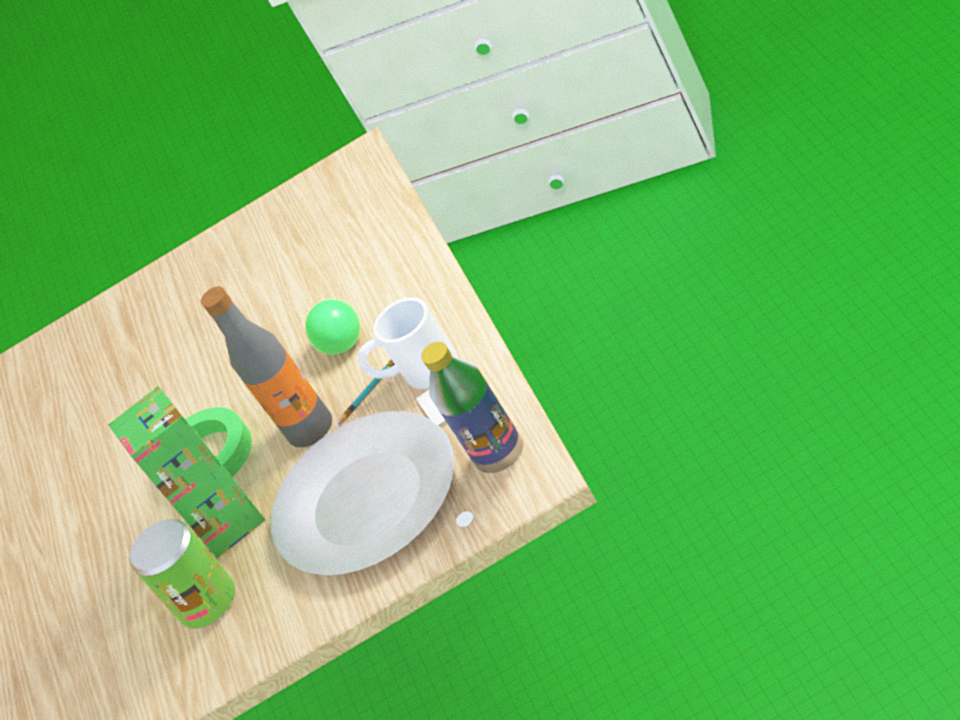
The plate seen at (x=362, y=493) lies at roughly 2.21 meters from the camera.
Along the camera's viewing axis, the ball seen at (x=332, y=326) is 2.35 meters out.
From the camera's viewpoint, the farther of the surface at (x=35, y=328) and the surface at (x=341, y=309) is the surface at (x=35, y=328).
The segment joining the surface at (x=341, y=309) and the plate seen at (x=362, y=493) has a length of 0.26 meters.
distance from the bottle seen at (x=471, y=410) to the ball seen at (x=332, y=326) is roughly 0.32 meters
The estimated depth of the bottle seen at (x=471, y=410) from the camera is 2.09 meters.
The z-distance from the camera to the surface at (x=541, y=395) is 3.28 meters.
